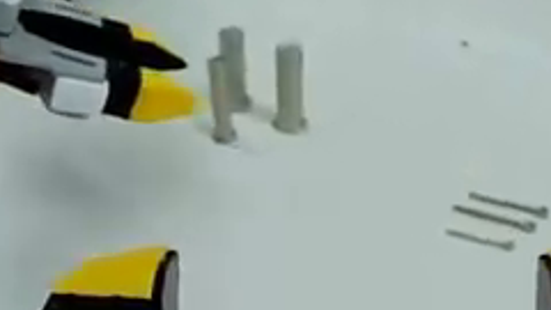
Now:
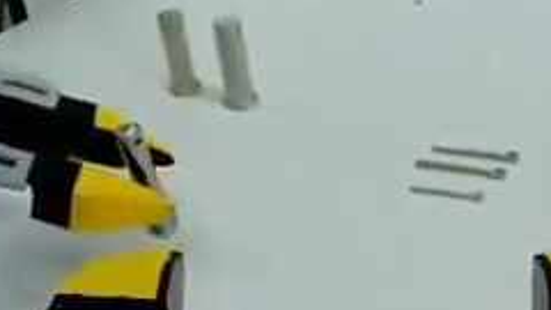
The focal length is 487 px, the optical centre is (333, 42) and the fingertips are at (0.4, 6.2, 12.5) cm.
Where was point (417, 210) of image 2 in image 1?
[448, 252]
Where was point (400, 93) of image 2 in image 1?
[442, 135]
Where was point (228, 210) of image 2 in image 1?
[271, 229]
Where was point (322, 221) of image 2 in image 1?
[360, 252]
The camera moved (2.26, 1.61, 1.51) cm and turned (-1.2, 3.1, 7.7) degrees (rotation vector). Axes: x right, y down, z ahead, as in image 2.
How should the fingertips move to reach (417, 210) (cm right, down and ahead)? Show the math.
In image 1: (448, 252)
Lens distortion: too large to triangulate
Depth ≈ 23.9 cm
Right of the camera ≈ 4.3 cm
Down from the camera ≈ 8.7 cm
Offset = (right, down, depth) − fingertips = (4.3, 8.7, 23.9) − (0.4, 6.2, 12.5) = (3.9, 2.5, 11.4) cm
Would the fingertips close on that exact spot? no
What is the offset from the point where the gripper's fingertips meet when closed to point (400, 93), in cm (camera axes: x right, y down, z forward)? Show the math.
In image 1: (442, 135)
Lens distortion: too large to triangulate
Depth ≈ 34.8 cm
Right of the camera = (x − centre x) × depth / focal length = (400 − 333) × 34.8 / 487 = 4.8 cm
Down from the camera = (y − centre y) × depth / focal length = (93 − 42) × 34.8 / 487 = 3.6 cm
Offset = (right, down, depth) − fingertips = (4.8, 3.6, 34.8) − (0.4, 6.2, 12.5) = (4.4, -2.6, 22.3) cm
Would the fingertips close on that exact spot? no
